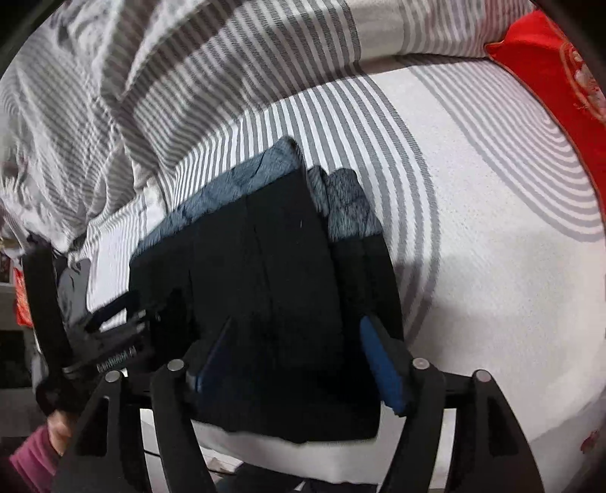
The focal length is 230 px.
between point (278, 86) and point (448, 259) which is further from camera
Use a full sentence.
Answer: Given point (278, 86) and point (448, 259), the farther one from the lens is point (278, 86).
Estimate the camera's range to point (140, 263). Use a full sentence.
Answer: The picture puts point (140, 263) at a depth of 205 mm.
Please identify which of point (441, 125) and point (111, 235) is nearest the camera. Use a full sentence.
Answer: In this photo, of point (441, 125) and point (111, 235), the one closer to the camera is point (441, 125).
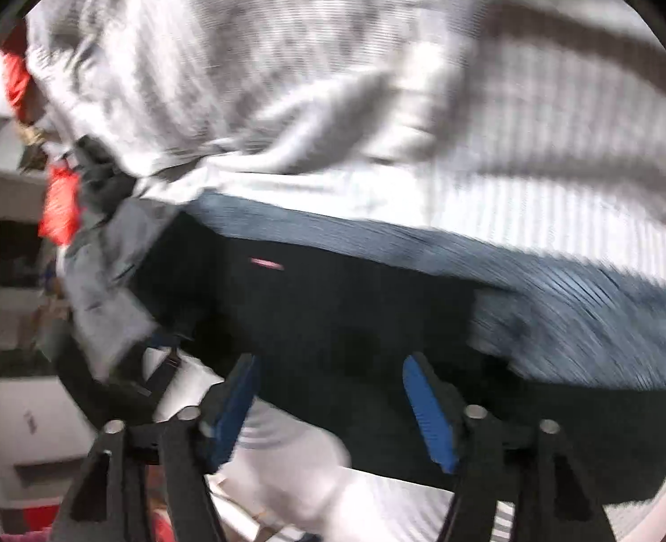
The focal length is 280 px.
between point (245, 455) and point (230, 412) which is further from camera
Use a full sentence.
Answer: Given point (245, 455) and point (230, 412), the farther one from the lens is point (245, 455).
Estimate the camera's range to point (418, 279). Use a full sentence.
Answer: The picture puts point (418, 279) at a depth of 200 mm.
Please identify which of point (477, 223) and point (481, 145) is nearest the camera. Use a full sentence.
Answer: In this photo, of point (477, 223) and point (481, 145), the one closer to the camera is point (481, 145).
